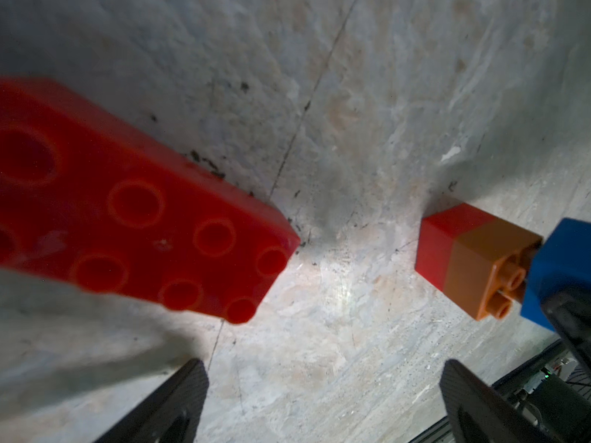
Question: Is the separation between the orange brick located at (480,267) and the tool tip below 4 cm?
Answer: no

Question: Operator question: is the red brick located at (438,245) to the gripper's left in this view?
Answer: no

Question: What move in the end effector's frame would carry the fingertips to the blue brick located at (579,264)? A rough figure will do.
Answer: The fingertips will meet the blue brick located at (579,264) after a gripper-frame move of 0.10 m to the right, 0.03 m up and 0.01 m forward.

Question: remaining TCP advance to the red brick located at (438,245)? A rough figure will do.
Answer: It's 0.04 m.

